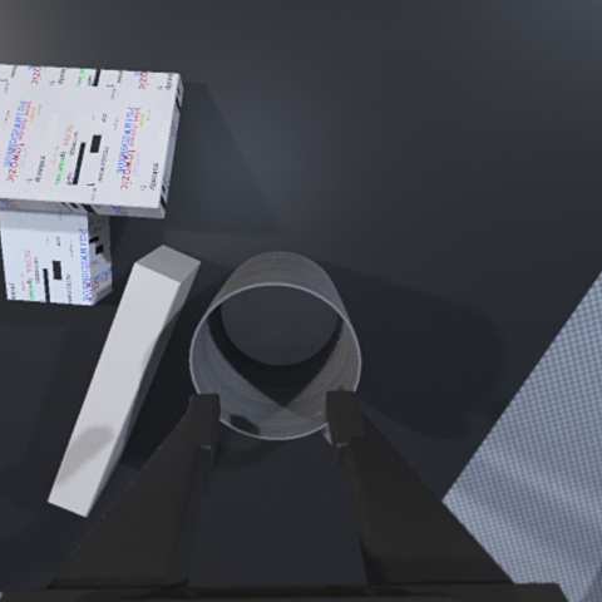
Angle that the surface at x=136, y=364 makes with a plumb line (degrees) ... 90
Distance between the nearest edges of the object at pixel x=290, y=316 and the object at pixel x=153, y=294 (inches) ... 0.6
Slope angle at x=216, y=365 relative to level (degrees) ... 89
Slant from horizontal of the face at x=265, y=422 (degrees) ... 89
